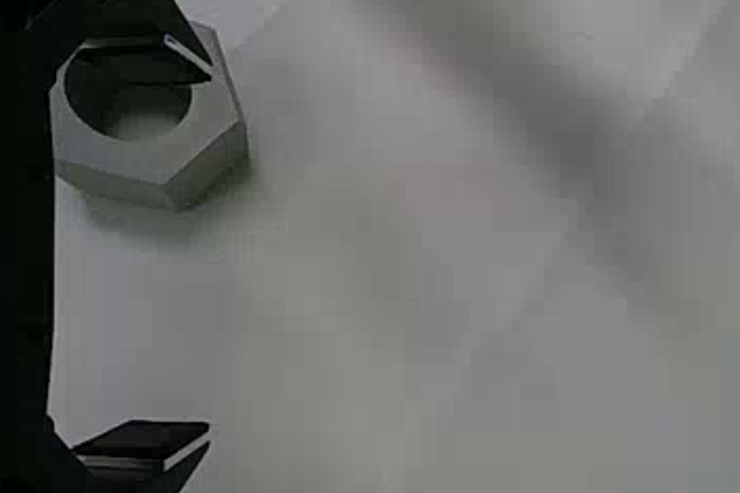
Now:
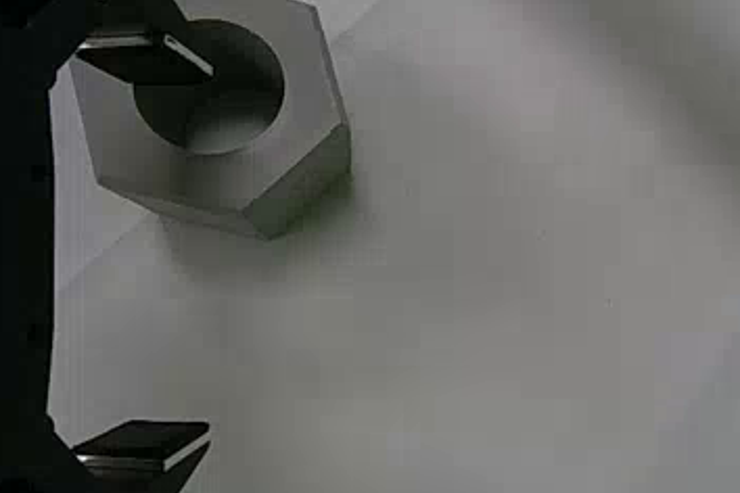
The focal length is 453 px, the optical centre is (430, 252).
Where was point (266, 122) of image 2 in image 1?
[177, 118]
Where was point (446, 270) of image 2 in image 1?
[327, 235]
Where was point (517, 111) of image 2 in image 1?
[382, 113]
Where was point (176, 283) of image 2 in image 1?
[99, 248]
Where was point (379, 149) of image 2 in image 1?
[272, 140]
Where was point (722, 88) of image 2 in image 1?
[537, 99]
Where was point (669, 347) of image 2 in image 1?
[497, 288]
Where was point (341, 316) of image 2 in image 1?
[244, 271]
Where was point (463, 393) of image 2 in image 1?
[342, 327]
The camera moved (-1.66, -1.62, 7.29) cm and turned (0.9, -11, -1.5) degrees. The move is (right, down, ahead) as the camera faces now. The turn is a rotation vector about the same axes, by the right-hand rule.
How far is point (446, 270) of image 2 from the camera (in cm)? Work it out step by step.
In image 1: (327, 235)
Lens distortion: small
Corrected for the turn = (327, 235) rotated by (-0.9, 11, 1.5) degrees = (416, 241)
Disparity in x = 416 - 446 = -30 px
Pixels from centre = 416 - 430 = -14 px
Depth = (focal length · move right - pixels from centre · move ahead) / disparity = (453 · (-1.66) - (-14) · 7.29) / (-30) = (-751.98 - (-102.06)) / (-30) = -649.92 / (-30) = 21.7 cm
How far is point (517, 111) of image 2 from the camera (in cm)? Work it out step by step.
In image 1: (382, 113)
Lens distortion: small
Corrected for the turn = (382, 113) rotated by (-0.9, 11, 1.5) degrees = (473, 121)
Disparity in x = 473 - 517 = -44 px
Pixels from centre = 473 - 430 = 43 px
Depth = (focal length · move right - pixels from centre · move ahead) / disparity = (453 · (-1.66) - 43 · 7.29) / (-44) = (-751.98 - 313.47) / (-44) = -1065.45 / (-44) = 24.2 cm
